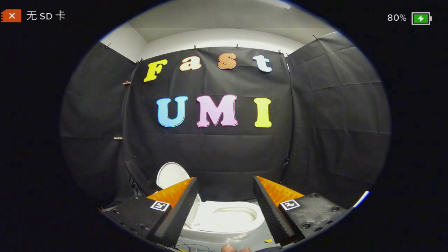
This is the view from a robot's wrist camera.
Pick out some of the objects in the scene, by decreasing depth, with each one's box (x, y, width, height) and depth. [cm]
- yellow letter I: [254, 98, 18, 30], 100.6 cm
- pink letter M: [197, 94, 41, 33], 99.6 cm
- black curtain: [123, 47, 169, 154], 99.1 cm
- yellow letter F: [144, 59, 23, 23], 96.2 cm
- blue letter U: [156, 96, 32, 31], 96.1 cm

